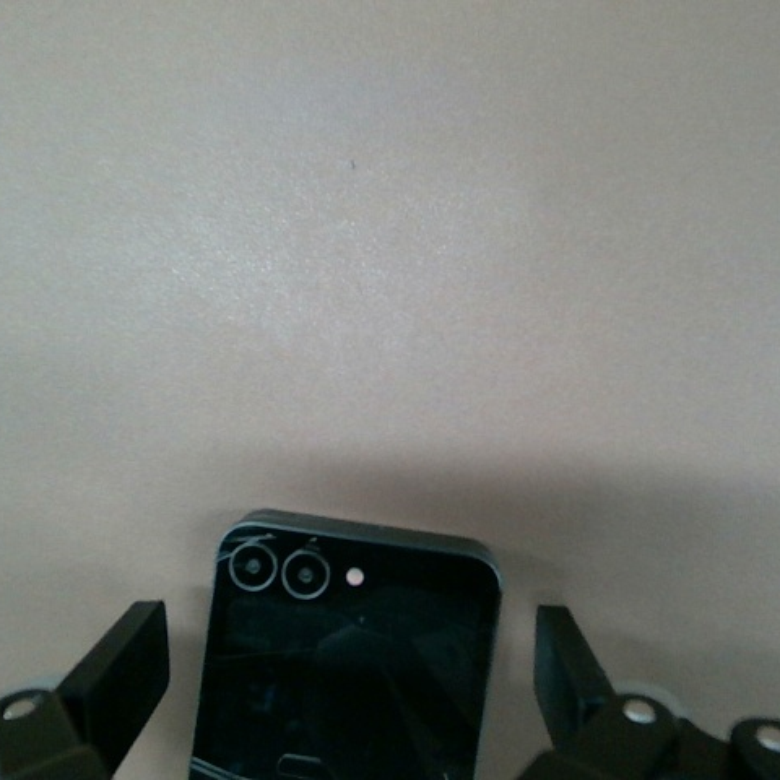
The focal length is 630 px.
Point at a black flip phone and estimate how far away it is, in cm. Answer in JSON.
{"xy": [353, 629], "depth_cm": 15.3}
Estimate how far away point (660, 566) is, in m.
0.164
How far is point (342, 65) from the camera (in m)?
0.166
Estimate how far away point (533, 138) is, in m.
0.164
